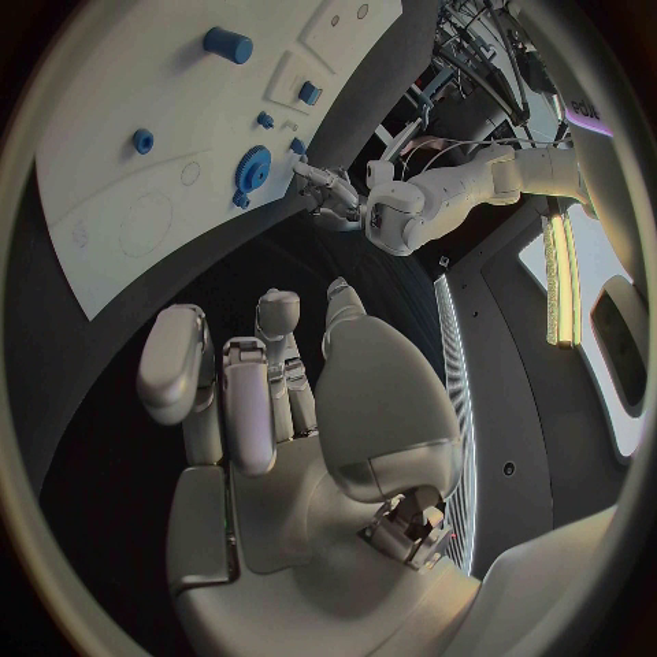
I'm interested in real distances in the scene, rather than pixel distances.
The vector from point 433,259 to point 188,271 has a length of 304 cm.
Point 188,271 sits 25 cm from the camera.
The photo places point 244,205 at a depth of 24 cm.
